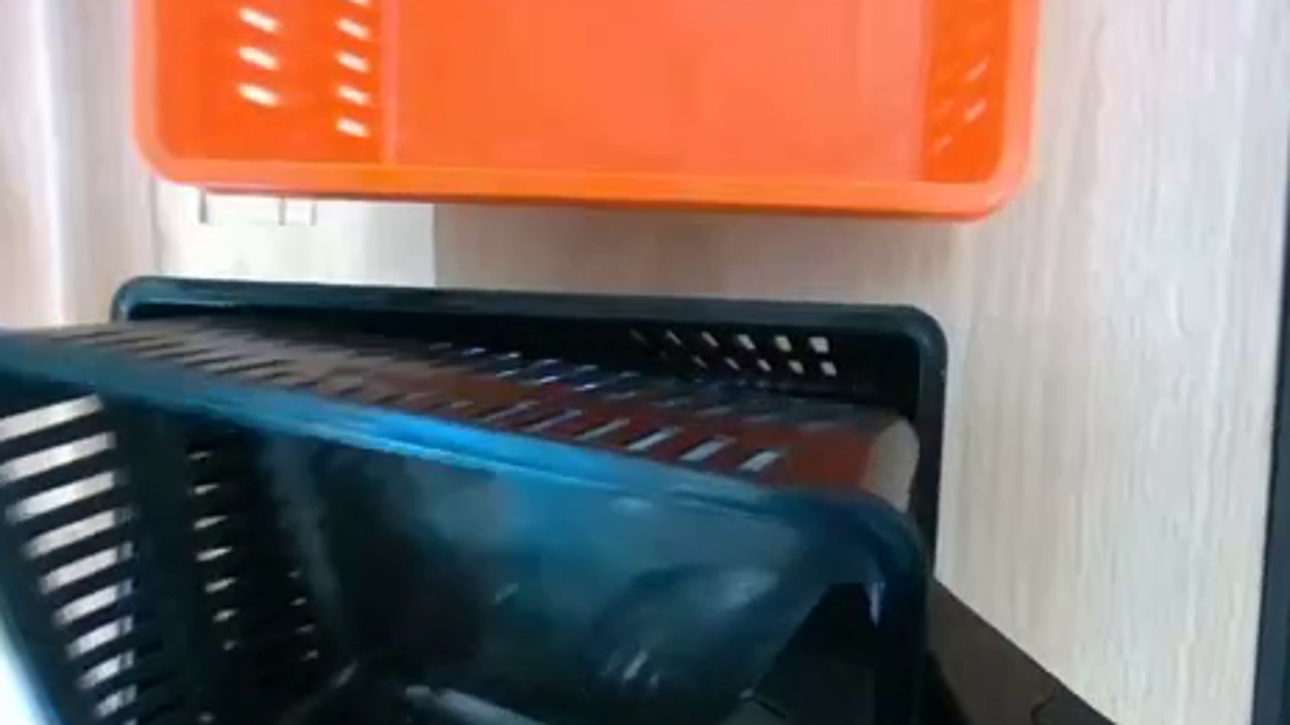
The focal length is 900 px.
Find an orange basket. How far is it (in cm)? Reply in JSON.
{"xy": [656, 82], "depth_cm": 20.9}
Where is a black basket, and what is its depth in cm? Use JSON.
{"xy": [321, 567], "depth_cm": 18.5}
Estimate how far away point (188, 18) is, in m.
0.162
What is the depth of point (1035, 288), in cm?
22.7
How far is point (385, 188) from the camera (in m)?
0.153
